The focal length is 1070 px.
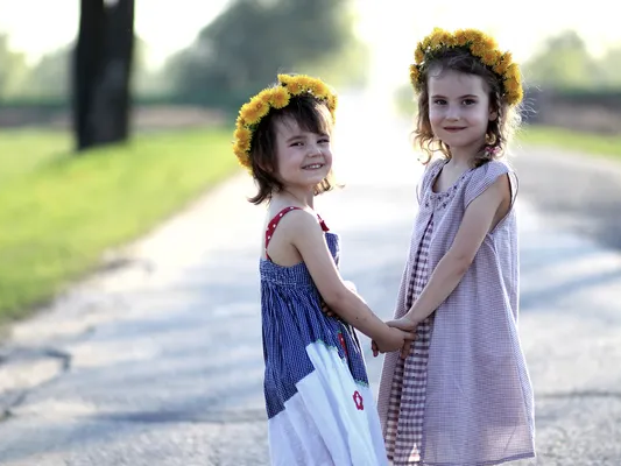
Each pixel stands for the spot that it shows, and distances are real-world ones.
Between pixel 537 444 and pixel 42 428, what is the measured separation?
1.98 m

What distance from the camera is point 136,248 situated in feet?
31.5

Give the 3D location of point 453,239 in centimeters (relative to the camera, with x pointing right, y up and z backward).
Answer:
(44, -2, -326)

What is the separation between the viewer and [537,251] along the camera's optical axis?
9.23 metres

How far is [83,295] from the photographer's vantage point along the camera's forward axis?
733 cm

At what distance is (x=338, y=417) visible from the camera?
301 cm

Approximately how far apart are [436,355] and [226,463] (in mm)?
1064

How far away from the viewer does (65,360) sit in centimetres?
553

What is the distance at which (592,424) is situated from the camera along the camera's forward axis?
14.2 feet

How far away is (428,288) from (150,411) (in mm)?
1831

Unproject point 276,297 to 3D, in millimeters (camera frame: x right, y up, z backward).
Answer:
(-99, -190, -3142)

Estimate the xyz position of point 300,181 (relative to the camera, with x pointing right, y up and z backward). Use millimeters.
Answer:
(-30, 151, -3107)

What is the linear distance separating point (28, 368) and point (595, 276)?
436 cm

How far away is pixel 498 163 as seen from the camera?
325 cm

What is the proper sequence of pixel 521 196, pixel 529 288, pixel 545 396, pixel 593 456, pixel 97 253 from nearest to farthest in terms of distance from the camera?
pixel 593 456, pixel 545 396, pixel 529 288, pixel 97 253, pixel 521 196

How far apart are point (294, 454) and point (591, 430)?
168cm

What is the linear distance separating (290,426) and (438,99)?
1085 millimetres

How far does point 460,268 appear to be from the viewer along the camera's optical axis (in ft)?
10.5

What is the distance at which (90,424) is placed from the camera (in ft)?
14.5

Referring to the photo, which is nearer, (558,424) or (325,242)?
(325,242)

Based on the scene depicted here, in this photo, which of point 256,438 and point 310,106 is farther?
point 256,438

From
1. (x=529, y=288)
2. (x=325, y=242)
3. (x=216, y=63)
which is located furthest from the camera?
(x=216, y=63)

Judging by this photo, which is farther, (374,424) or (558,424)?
(558,424)
